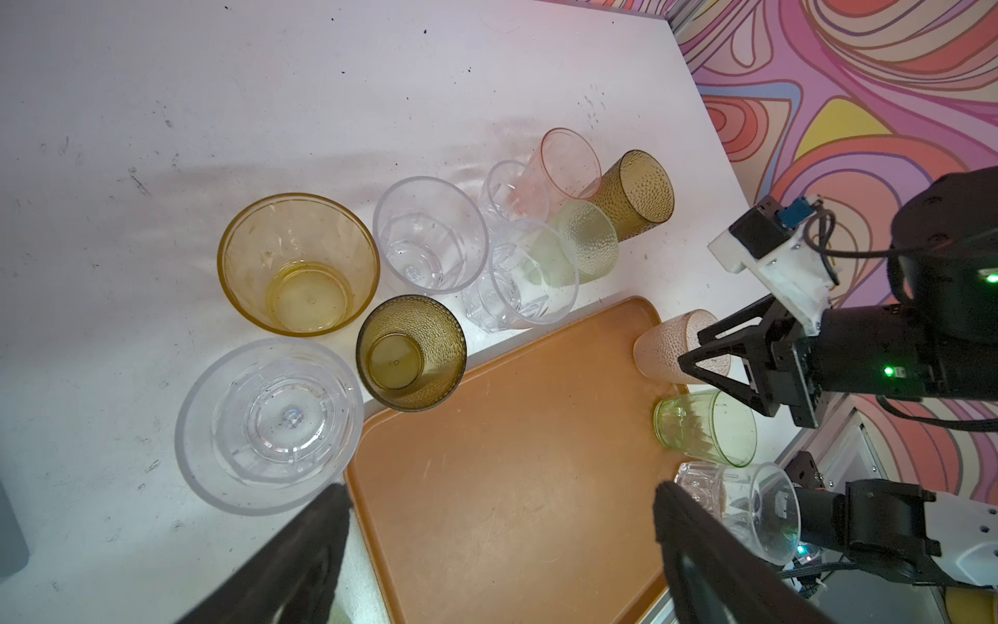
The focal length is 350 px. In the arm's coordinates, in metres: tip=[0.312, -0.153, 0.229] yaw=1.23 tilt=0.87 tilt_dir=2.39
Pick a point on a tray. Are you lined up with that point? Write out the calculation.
Tray: pixel (504, 486)
Spot straight below the gripper: (381, 454)
Error right in the picture ≈ 0.110 m
Error up in the picture ≈ -0.028 m
Picture right, in the arm's axes = (cos(yaw), sin(yaw)) = (cos(1.23), sin(1.23)) = (0.334, 0.942)
Picture up, in the arm's axes = (-sin(yaw), cos(yaw)) = (-0.942, 0.334)
Move = error right · picture right + error up · picture up = 0.110 · (0.334, 0.942) + (-0.028) · (-0.942, 0.334) = (0.063, 0.094) m
New position = tip + move = (0.312, -0.153) + (0.063, 0.094) = (0.375, -0.059) m
Distance to move = √(0.063² + 0.094²) = 0.113 m
Lined up (within 0.02 m)? 0.113 ≥ 0.02, so no
